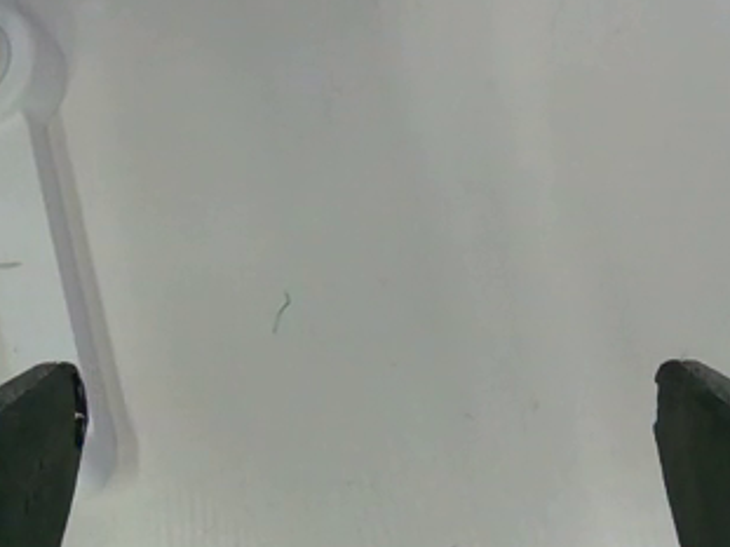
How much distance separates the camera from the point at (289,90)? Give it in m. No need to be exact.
0.43 metres

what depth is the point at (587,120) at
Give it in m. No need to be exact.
0.40 metres

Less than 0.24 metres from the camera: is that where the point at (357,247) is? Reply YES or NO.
NO

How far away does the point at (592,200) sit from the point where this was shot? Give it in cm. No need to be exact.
40 centimetres

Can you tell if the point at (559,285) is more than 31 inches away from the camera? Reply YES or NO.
NO

